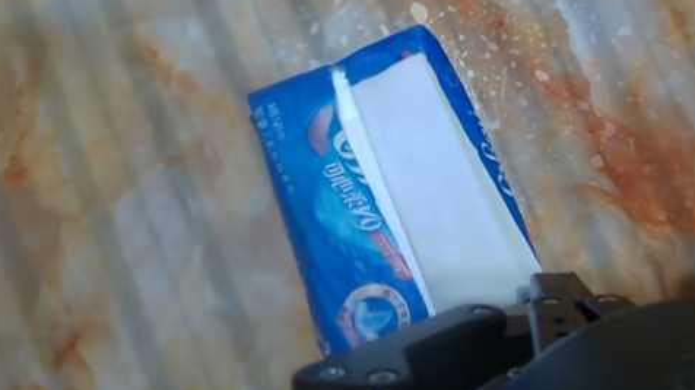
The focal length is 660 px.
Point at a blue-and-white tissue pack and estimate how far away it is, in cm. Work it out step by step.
Position in the image: (409, 234)
Edge pixels: (285, 218), (495, 156)
Span in pixels = √((495 - 285)² + (218 - 156)²) = 219 px
Physical span ≈ 9.8 cm
Depth = focal length × physical span / span in pixels = 660 × 9.8 / 219 = 29.5 cm
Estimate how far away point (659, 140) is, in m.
0.343
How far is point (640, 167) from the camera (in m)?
0.341
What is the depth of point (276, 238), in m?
0.336
